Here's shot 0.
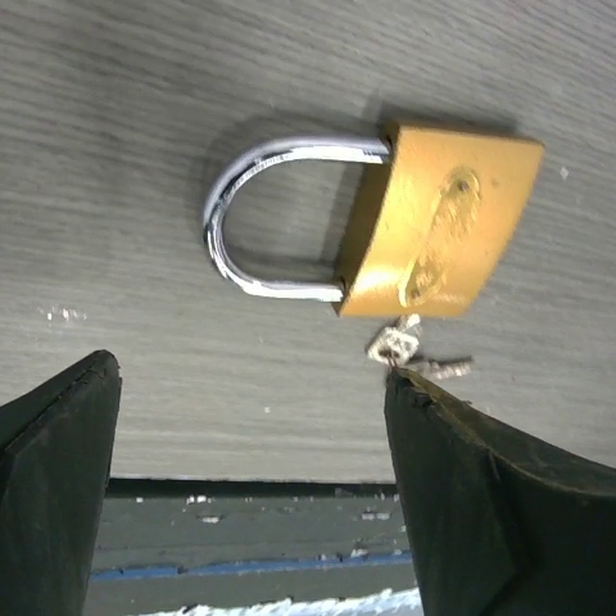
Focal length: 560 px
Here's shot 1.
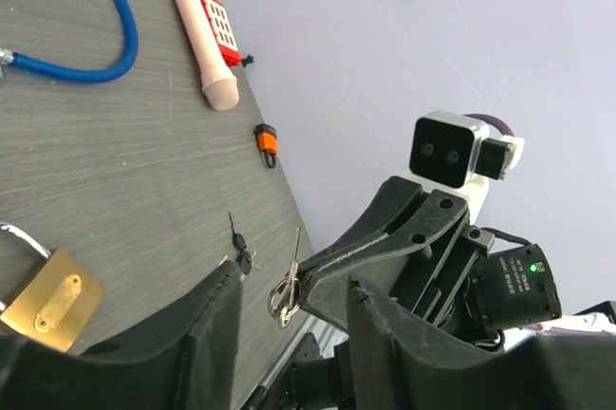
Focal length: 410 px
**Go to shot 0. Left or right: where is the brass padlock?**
Right.

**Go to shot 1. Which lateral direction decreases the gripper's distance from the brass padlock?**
Left.

